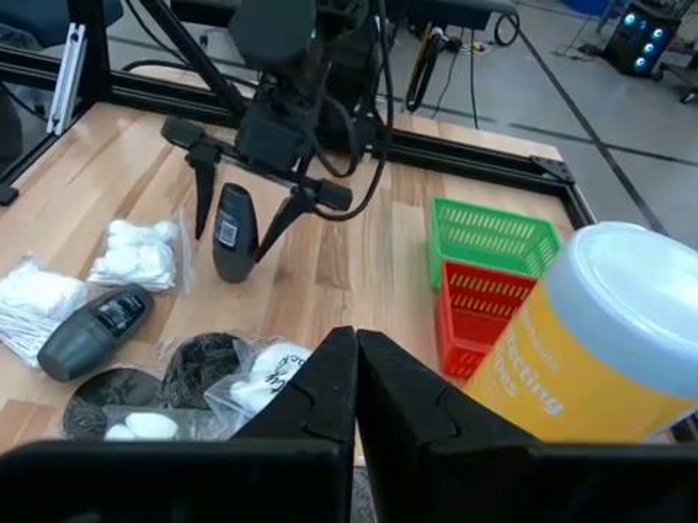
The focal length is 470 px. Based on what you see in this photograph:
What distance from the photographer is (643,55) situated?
14.827ft

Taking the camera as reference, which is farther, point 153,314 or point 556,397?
point 153,314

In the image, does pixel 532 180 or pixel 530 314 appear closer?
pixel 530 314

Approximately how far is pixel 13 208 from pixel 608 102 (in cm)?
460.1

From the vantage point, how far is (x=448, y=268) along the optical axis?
494mm

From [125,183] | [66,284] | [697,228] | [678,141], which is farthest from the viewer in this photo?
[678,141]

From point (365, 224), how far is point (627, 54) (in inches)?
202.31

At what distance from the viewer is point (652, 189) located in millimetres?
3076

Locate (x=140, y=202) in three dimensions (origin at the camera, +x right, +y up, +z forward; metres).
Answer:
(-0.246, 0.069, 0.538)

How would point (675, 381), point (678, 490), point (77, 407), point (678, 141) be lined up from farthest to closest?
1. point (678, 141)
2. point (77, 407)
3. point (675, 381)
4. point (678, 490)

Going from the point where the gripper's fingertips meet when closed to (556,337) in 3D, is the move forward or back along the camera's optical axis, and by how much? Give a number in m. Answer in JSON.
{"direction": "forward", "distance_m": 0.163}

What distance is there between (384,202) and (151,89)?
1.313 feet

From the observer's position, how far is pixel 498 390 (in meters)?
0.320

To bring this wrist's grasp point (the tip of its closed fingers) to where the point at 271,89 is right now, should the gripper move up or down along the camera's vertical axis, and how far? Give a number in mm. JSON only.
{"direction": "up", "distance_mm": 172}

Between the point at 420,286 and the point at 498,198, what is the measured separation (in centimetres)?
26.5

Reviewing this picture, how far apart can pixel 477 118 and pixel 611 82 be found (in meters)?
2.090

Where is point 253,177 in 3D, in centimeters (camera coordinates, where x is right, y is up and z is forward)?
(-12.9, 11.2, 62.7)

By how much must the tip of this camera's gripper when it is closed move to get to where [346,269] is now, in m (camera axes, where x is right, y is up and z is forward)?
(-0.005, 0.010, 0.427)

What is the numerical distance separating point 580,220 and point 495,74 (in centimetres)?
374.2

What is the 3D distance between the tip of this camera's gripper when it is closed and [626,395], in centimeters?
21.0

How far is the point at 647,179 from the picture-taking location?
3168 mm

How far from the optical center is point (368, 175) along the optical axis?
0.698 m

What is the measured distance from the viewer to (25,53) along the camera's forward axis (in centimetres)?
67.4

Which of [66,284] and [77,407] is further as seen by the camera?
[66,284]

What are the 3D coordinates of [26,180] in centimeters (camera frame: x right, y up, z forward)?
(-37.4, 9.4, 51.7)

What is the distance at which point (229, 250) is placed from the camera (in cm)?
43.3

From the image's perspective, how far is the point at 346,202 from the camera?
44.4 centimetres
